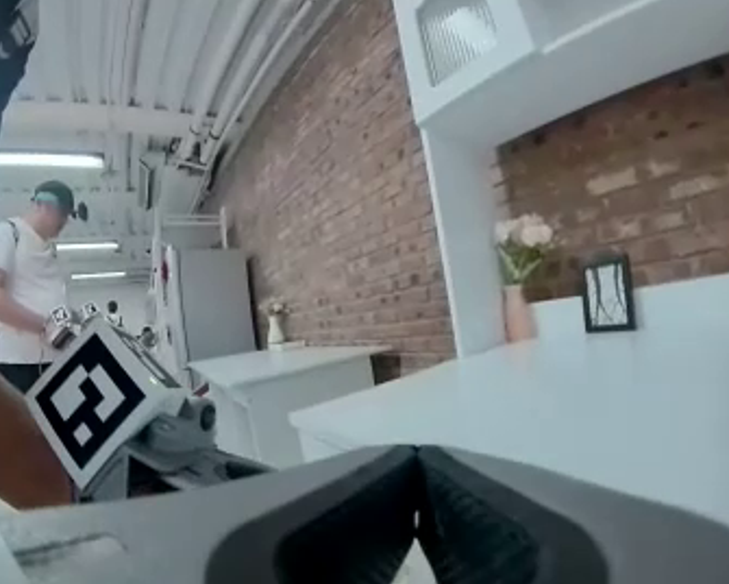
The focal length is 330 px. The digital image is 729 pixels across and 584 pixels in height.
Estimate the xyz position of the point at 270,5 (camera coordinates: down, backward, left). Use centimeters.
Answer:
(-175.7, -162.6, 65.9)

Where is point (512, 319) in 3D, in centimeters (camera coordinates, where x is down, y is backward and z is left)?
(6.9, -72.4, -35.0)

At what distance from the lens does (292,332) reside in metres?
2.080

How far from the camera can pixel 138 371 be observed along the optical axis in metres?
0.171

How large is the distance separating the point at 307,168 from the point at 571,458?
6.030 feet

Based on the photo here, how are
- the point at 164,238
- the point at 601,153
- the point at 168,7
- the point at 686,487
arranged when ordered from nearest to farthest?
the point at 686,487 → the point at 601,153 → the point at 168,7 → the point at 164,238

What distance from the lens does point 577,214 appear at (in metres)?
0.677

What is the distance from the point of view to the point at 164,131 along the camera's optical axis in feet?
9.026

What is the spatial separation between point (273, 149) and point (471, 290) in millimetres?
2011

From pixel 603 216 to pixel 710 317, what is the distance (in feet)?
1.086

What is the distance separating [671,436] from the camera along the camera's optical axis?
0.552ft

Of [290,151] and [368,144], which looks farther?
[290,151]

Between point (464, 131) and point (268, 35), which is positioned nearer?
point (464, 131)

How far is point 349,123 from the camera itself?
1432 millimetres

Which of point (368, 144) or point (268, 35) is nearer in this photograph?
point (368, 144)

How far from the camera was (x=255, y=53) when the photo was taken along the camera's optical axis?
1746mm

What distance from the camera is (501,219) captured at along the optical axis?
800mm

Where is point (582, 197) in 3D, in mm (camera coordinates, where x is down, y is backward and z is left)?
(-230, -662, -525)

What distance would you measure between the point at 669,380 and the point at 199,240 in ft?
11.647

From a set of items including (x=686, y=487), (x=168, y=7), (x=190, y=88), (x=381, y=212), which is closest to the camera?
(x=686, y=487)

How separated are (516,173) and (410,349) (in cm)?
74.5

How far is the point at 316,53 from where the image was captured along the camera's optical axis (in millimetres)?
1666

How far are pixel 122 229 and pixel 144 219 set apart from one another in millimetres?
673
